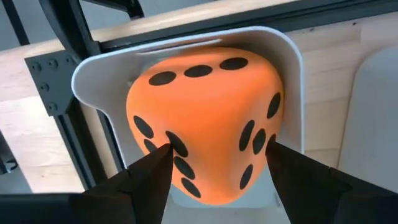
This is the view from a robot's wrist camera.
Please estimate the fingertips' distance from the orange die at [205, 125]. 2.5 cm.
